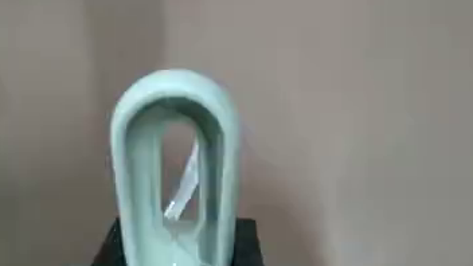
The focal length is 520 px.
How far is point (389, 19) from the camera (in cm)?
29.0
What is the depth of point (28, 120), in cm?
28.5
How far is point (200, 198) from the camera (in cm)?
14.3
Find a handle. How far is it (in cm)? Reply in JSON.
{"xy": [178, 265], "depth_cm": 13.8}
